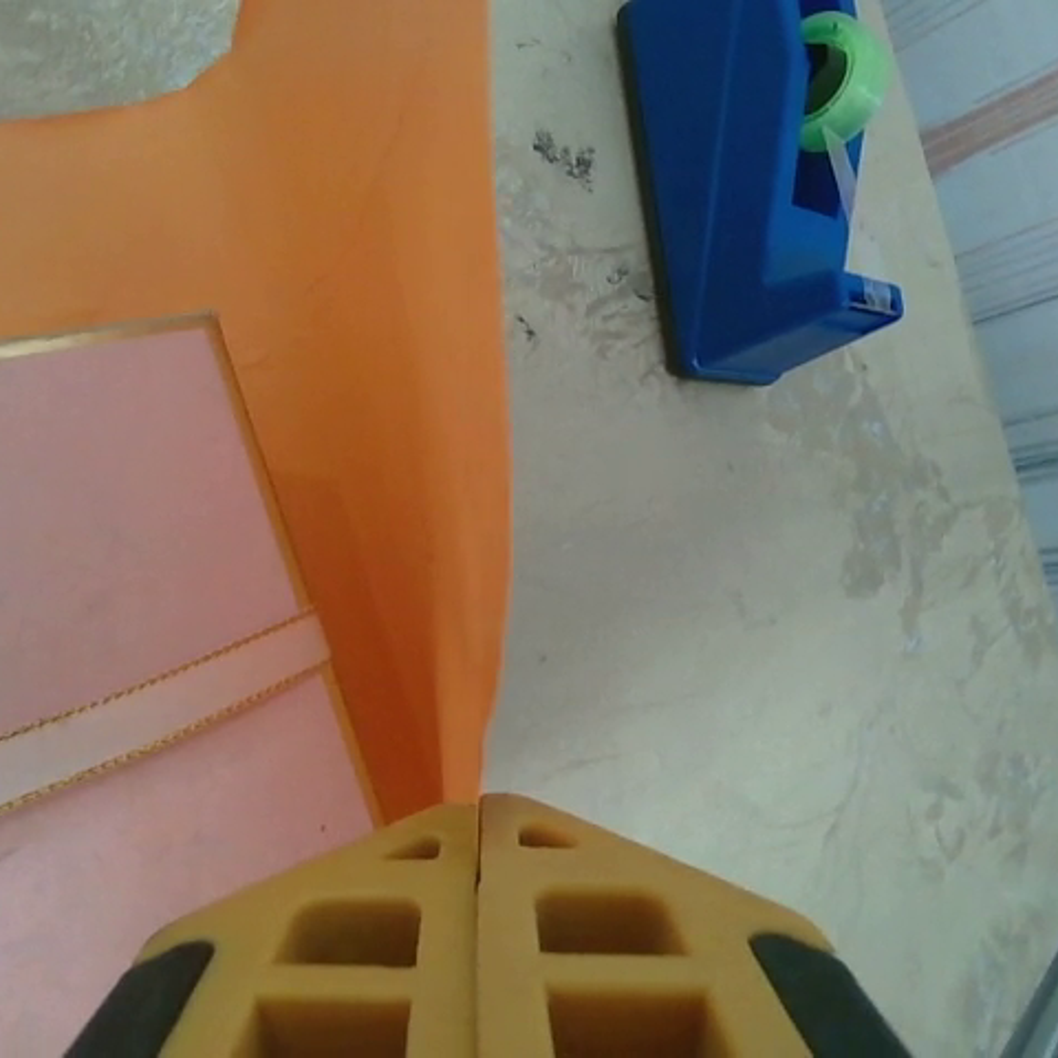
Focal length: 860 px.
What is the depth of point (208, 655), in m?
0.132
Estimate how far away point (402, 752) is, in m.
0.212
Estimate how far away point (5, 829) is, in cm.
11.3
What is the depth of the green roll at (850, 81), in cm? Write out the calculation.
Physical size ≈ 2.8 cm
Edges: (810, 81), (889, 81)
Size in the image = 889 − 810 = 79 px
Depth = focal length × physical size / size in the image = 860 × 2.8 / 79 = 30.5 cm
